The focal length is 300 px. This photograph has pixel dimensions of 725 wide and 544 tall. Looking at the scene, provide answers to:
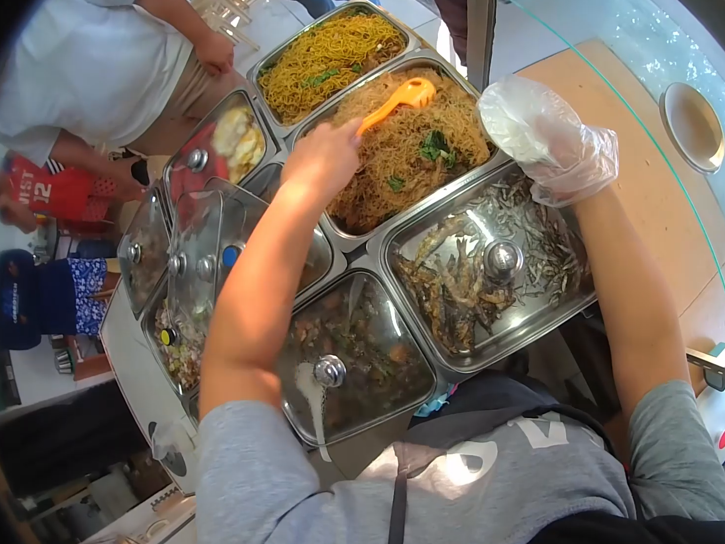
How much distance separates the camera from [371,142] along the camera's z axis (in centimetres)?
42.3

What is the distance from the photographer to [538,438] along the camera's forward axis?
16.1 cm

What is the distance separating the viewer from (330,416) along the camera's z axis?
1.679 feet

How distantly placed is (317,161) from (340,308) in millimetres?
271

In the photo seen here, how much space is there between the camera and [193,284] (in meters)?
0.563

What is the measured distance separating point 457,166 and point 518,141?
158 mm

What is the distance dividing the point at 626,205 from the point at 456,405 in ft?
1.623

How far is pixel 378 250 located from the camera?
459 mm

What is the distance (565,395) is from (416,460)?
1.186 meters

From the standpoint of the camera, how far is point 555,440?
0.504 feet

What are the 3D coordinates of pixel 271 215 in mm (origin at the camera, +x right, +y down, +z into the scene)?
(-94, -58, 298)

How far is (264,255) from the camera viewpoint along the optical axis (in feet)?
0.920

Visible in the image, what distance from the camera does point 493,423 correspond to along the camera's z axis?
0.199 m

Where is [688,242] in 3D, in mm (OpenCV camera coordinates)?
(653, -78, 337)

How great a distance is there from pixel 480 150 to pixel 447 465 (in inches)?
15.89

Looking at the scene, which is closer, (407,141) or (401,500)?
(401,500)

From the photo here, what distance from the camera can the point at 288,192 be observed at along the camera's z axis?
0.992 ft

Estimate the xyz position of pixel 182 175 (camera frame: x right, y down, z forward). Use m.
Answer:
(-0.448, -0.237, 0.621)

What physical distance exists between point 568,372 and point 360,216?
110.4cm
